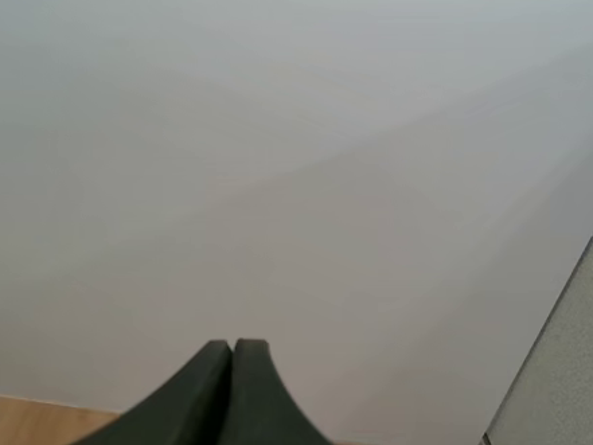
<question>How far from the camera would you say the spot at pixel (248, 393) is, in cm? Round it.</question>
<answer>Somewhere near 9 centimetres.</answer>
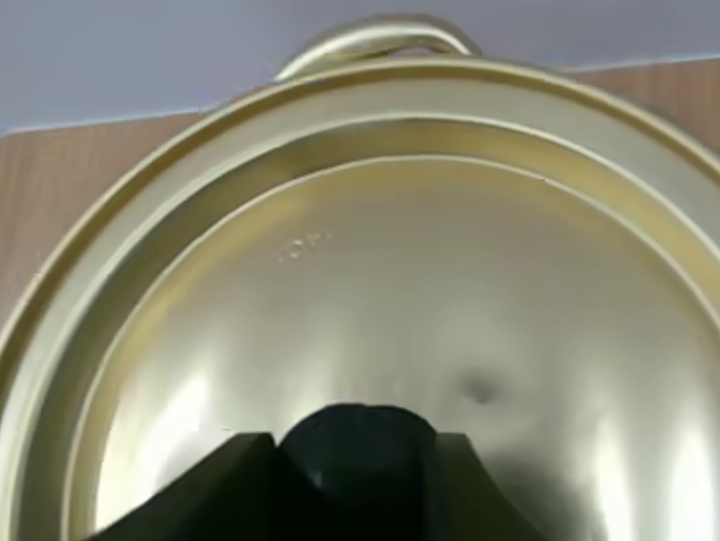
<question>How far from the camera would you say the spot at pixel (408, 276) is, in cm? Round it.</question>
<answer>Somewhere near 16 centimetres.</answer>
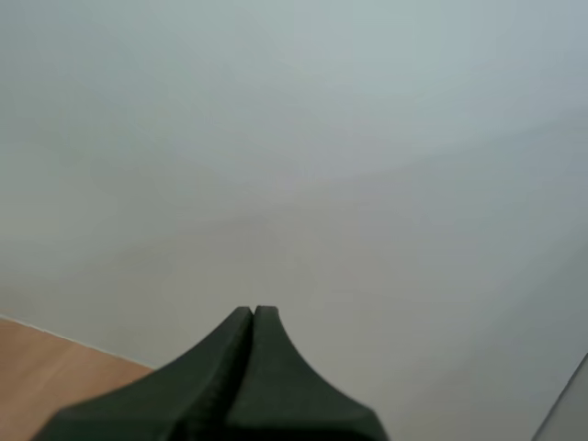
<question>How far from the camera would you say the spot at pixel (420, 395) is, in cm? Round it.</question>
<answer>Somewhere near 50 centimetres.</answer>
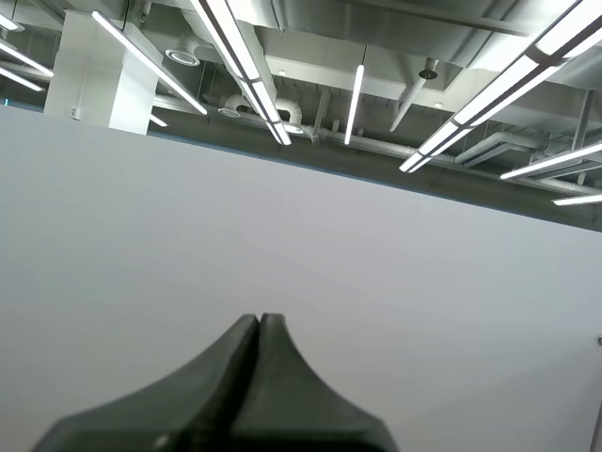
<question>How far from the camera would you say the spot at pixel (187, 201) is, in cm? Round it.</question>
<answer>Somewhere near 59 centimetres.</answer>
